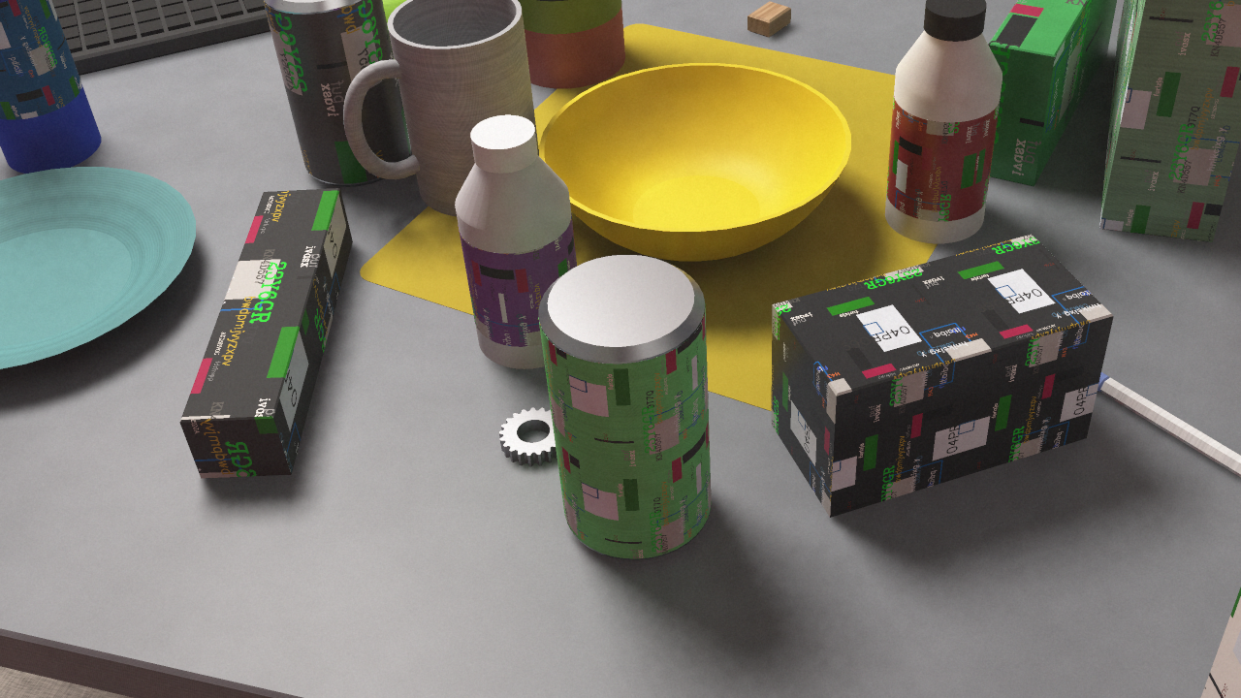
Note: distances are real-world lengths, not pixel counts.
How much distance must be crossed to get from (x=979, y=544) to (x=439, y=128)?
0.372m

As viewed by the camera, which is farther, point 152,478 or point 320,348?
point 320,348

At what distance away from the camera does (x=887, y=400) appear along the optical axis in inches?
22.42

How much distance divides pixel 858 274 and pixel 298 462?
309 millimetres

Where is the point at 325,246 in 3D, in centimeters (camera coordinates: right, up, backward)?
(-15.7, 5.4, -72.7)

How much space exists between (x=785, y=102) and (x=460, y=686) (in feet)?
1.337

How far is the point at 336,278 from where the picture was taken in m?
0.748

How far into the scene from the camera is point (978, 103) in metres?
0.697

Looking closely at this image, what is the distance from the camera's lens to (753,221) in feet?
2.266

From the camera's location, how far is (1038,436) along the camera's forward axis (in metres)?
0.619

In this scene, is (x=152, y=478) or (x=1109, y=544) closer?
(x=1109, y=544)

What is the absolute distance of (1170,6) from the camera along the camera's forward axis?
0.662 metres

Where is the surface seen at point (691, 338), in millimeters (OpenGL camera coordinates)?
(27, 4, -526)

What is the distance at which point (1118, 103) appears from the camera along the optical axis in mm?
764

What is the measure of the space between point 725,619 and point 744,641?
1.3 centimetres

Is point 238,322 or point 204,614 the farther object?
point 238,322

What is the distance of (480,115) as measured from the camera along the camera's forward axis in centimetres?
75.7
